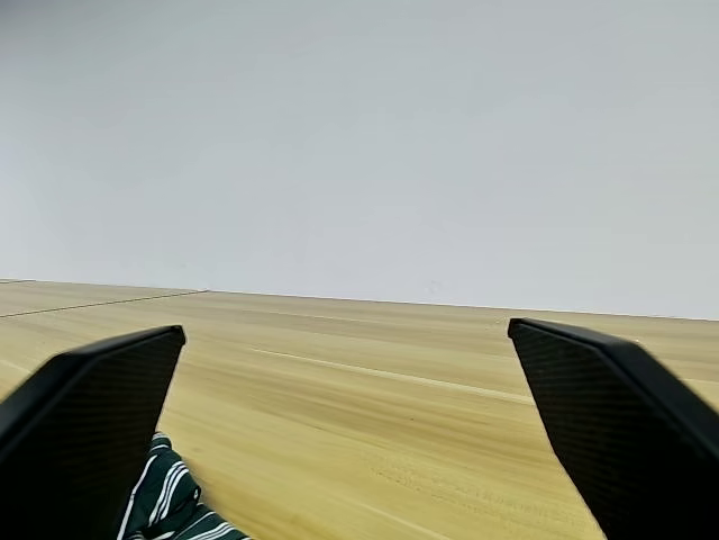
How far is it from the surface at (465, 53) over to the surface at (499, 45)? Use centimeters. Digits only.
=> 5.1
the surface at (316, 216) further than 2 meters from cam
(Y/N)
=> N
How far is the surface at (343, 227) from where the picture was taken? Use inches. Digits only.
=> 28.0
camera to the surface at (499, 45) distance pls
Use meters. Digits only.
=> 0.534
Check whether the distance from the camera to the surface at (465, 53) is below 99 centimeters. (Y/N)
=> Y
